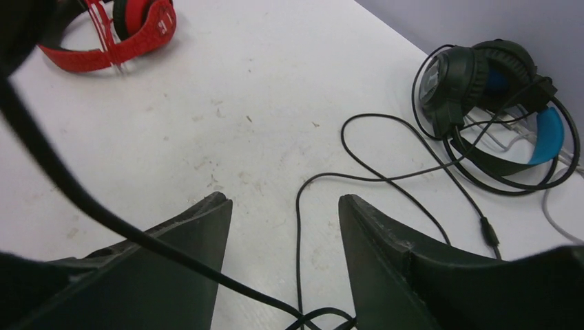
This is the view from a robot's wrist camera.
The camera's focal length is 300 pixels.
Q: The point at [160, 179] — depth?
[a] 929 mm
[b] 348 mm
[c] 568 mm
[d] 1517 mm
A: b
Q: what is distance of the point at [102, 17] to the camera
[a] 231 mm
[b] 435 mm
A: b
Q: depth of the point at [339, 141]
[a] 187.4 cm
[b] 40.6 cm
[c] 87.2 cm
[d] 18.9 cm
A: b
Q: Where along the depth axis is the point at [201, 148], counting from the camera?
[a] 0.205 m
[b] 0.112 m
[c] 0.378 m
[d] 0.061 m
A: c
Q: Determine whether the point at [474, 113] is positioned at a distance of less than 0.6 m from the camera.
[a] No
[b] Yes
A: b
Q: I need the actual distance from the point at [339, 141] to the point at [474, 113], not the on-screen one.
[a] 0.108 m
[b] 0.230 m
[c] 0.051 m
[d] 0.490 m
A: b
